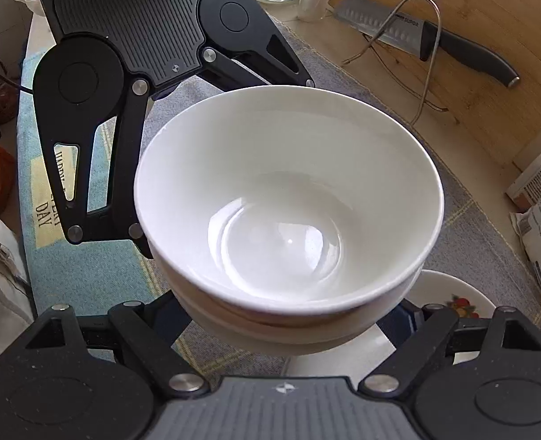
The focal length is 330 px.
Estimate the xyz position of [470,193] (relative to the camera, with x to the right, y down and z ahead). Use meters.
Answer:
(0.221, -0.028, 0.319)

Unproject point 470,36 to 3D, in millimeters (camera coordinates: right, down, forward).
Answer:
(217, -199, 270)

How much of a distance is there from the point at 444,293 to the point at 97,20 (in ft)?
0.888

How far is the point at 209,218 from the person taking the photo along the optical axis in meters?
0.139

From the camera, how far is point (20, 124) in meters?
0.326

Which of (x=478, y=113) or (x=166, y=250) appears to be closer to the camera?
(x=166, y=250)

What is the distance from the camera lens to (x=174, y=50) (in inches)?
5.36

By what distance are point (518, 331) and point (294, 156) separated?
116 millimetres

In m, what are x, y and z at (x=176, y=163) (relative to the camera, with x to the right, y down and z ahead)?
(-0.036, -0.022, 0.123)

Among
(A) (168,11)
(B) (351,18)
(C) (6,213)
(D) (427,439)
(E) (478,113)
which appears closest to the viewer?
(D) (427,439)

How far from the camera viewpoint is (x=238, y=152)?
0.468 ft

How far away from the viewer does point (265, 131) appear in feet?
0.472

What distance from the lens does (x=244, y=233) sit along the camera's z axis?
0.464ft

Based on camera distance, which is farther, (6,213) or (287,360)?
(6,213)

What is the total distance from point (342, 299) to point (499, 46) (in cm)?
34.2

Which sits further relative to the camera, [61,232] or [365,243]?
[61,232]

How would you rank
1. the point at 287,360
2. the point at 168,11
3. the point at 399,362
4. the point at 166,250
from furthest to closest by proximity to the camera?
the point at 287,360, the point at 168,11, the point at 166,250, the point at 399,362

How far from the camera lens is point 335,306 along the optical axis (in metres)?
0.075

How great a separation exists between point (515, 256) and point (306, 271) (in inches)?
11.38

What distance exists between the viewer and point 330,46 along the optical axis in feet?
1.490

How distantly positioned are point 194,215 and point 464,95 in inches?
12.54

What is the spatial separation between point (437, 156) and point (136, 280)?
1.099 ft

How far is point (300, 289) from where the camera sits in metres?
0.128
